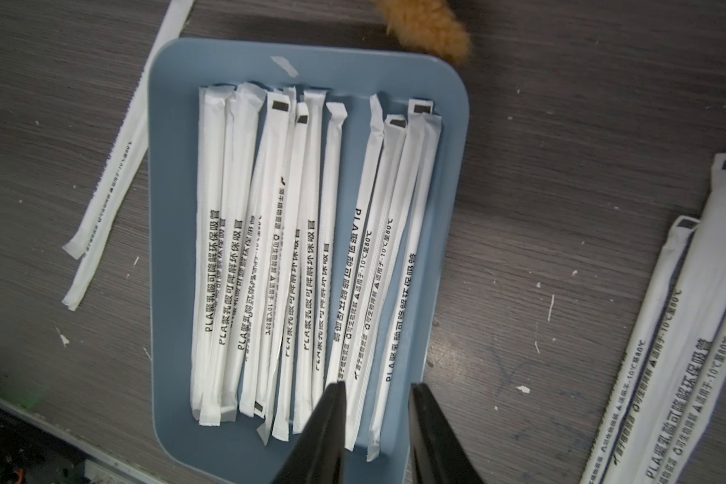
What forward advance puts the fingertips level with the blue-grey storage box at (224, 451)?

About 5.6 centimeters

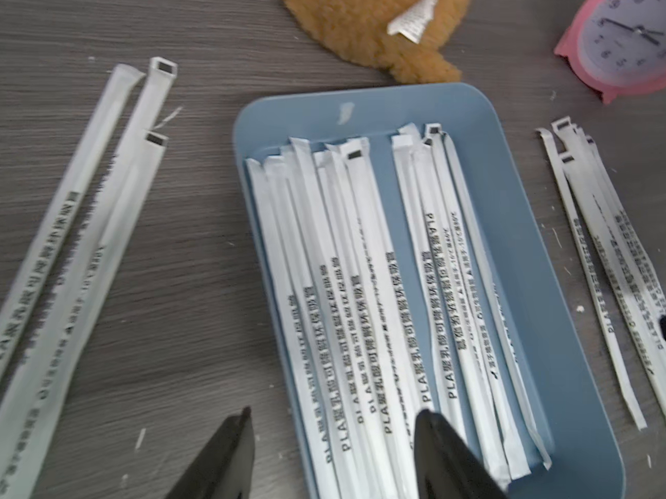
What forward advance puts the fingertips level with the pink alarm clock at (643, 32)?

About 29.3 centimeters

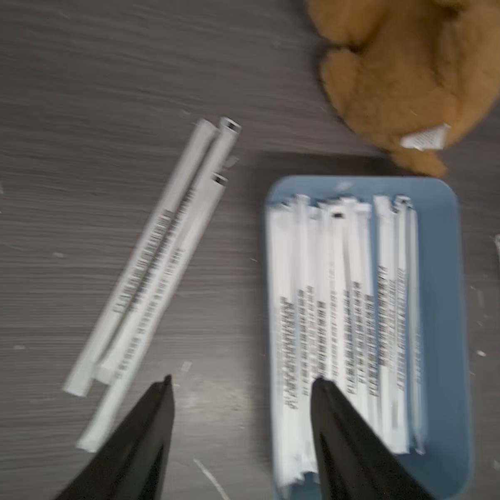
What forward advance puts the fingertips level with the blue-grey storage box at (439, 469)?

About 7.5 centimeters

